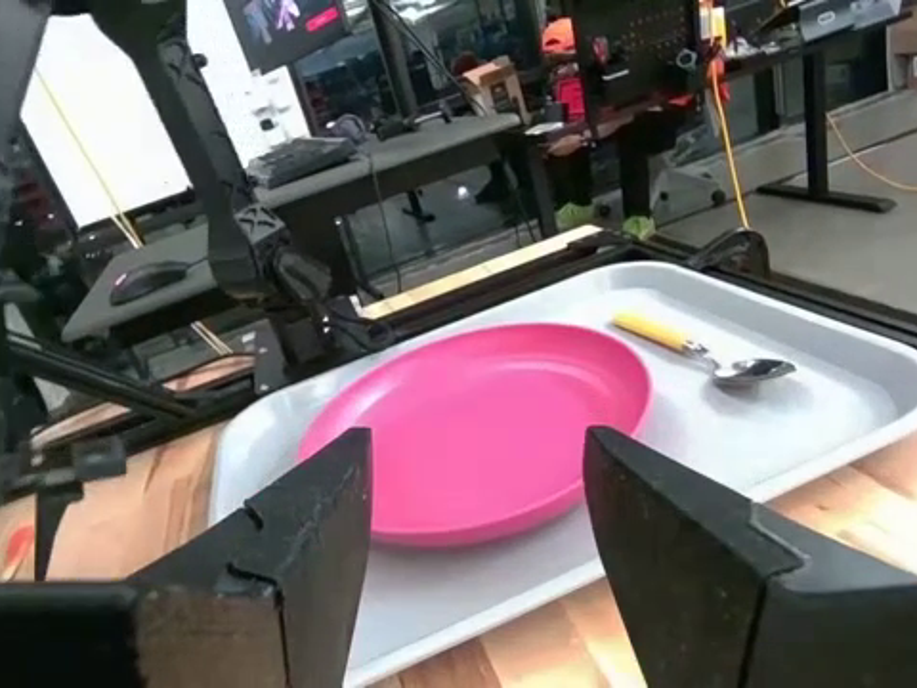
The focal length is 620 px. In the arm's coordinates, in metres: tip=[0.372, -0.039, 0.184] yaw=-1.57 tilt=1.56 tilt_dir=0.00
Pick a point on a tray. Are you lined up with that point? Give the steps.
Tray: pixel (866, 390)
Where the gripper would land if lowered straight down: below the picture
Error right in the picture ≈ 0.221 m
Error up in the picture ≈ 0.252 m
Picture right, in the arm's axes = (cos(yaw), sin(yaw)) = (cos(-1.57), sin(-1.57)) = (0.001, -1.000)
Picture up, in the arm's axes = (-sin(yaw), cos(yaw)) = (1.000, 0.001)
Move = error right · picture right + error up · picture up = 0.221 · (0.001, -1.000) + 0.252 · (1.000, 0.001) = (0.252, -0.221) m
Target = tip + move = (0.372, -0.039) + (0.252, -0.221) = (0.624, -0.260) m
Length of the move = √(0.252² + (-0.221)²) = 0.335 m
Lined up (within 0.02 m)? 0.335 ≥ 0.02, so no
